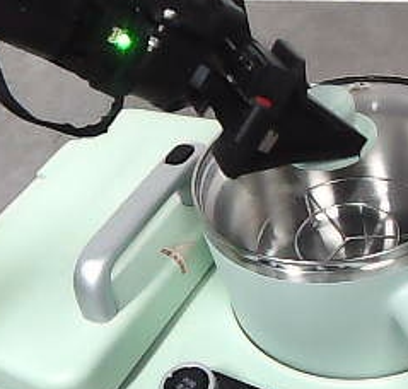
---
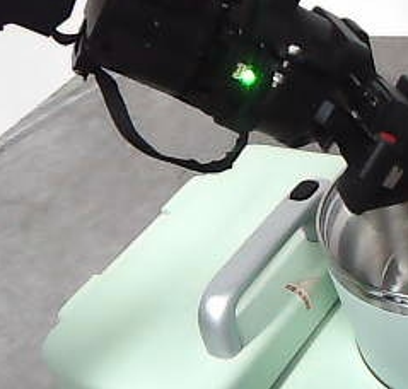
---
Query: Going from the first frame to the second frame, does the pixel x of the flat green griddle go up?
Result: yes
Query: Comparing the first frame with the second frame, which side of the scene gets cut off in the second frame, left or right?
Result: right
